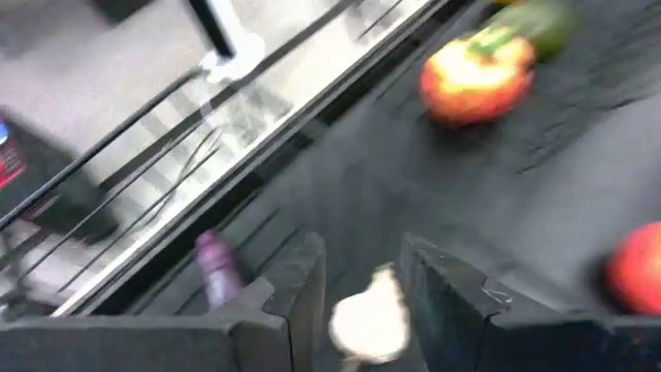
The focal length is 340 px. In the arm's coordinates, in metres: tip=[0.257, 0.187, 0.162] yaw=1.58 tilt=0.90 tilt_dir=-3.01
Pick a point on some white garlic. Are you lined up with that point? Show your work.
White garlic: at (369, 322)
Where the gripper would land if it went straight down: (379, 317)
Gap right in the image ≈ -0.006 m
Gap up in the image ≈ -0.004 m
Image right, in the arm's axes = (cos(yaw), sin(yaw)) = (cos(1.58), sin(1.58)) = (-0.009, 1.000)
Image up, in the arm's axes = (-sin(yaw), cos(yaw)) = (-1.000, -0.009)
Move = gap right * image right + gap up * image up = -0.006 * (-0.009, 1.000) + (-0.004) * (-1.000, -0.009) = (0.004, -0.006) m
Target = tip + move = (0.257, 0.187) + (0.004, -0.006) = (0.261, 0.181) m
Distance to move = sqrt(0.004^2 + (-0.006)^2) = 0.007 m
Lined up (within 0.02 m)? 0.007 < 0.02, so yes
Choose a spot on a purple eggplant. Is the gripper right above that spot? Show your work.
Purple eggplant: at (217, 267)
Where the gripper would land if it went straight down: (379, 317)
Gap right in the image ≈ -0.119 m
Gap up in the image ≈ 0.039 m
Image right, in the arm's axes = (cos(yaw), sin(yaw)) = (cos(1.58), sin(1.58)) = (-0.009, 1.000)
Image up, in the arm's axes = (-sin(yaw), cos(yaw)) = (-1.000, -0.009)
Move = gap right * image right + gap up * image up = -0.119 * (-0.009, 1.000) + 0.039 * (-1.000, -0.009) = (-0.038, -0.119) m
Target = tip + move = (0.257, 0.187) + (-0.038, -0.119) = (0.219, 0.068) m
Distance to move = sqrt((-0.038)^2 + (-0.119)^2) = 0.125 m
Lined up (within 0.02 m)? 0.125 >= 0.02, so no
